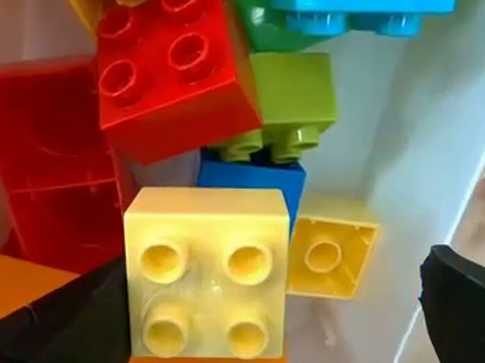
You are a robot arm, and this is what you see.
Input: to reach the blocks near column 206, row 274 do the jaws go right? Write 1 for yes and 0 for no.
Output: 0
